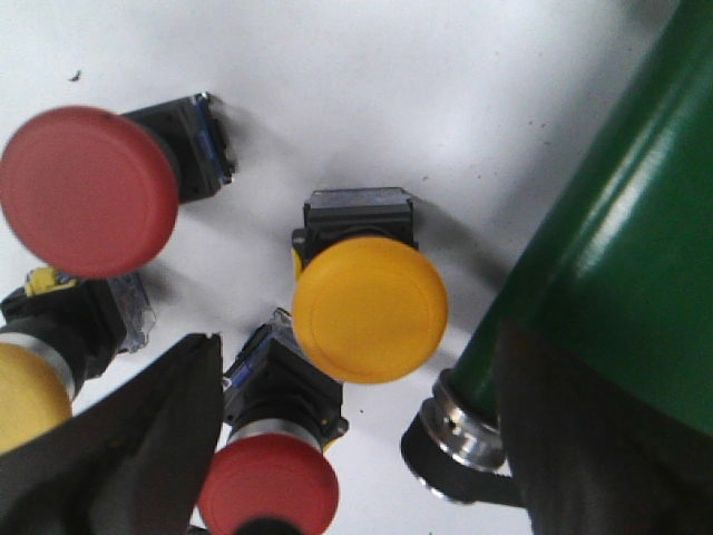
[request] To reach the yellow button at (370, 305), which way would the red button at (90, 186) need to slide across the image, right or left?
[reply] right
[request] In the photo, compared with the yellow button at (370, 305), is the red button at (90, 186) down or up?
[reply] up
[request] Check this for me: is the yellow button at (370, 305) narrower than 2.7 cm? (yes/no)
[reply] no
